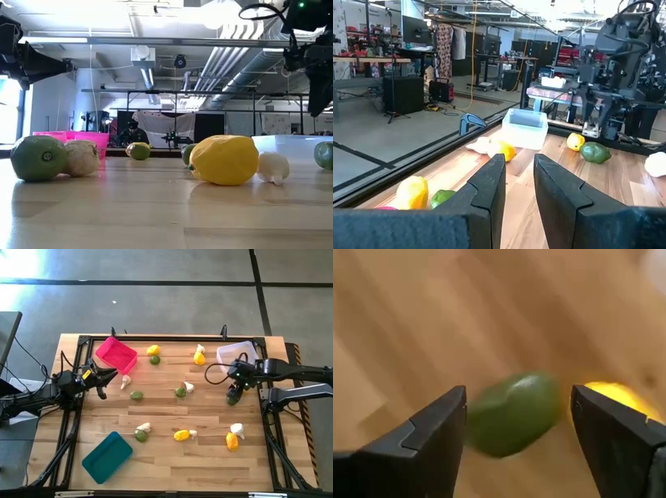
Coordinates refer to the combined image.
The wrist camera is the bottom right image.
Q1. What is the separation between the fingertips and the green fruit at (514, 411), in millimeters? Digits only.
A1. 61

